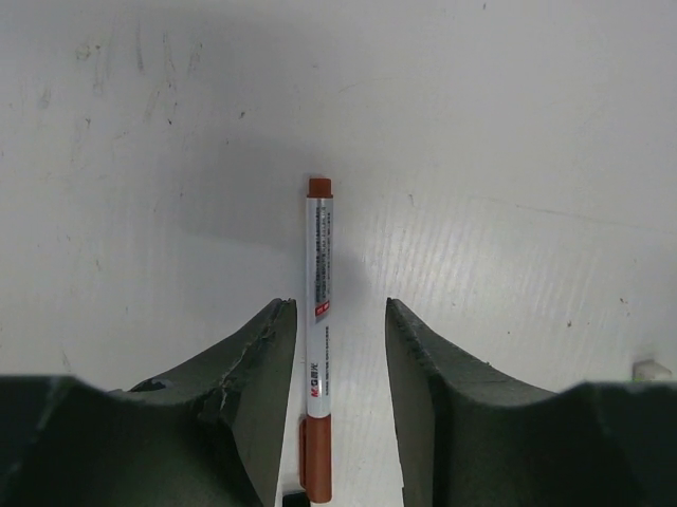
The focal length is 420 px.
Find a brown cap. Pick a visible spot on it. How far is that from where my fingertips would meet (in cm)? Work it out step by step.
Where the fingertips would meet: pixel (339, 307), depth ≈ 14.9 cm
Brown cap: pixel (315, 430), depth ≈ 18.3 cm
Forward = object depth − fingertip depth = 18.3 − 14.9 = 3.4 cm
Right of the fingertips ≈ -1.0 cm
Down from the fingertips ≈ 5.9 cm
Straight-line distance = √(forward² + right² + down²) = √(3.4² + (-1.0)² + 5.9²) = 6.9 cm
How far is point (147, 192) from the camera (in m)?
0.16
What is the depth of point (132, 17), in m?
0.15
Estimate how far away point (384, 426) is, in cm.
19.0
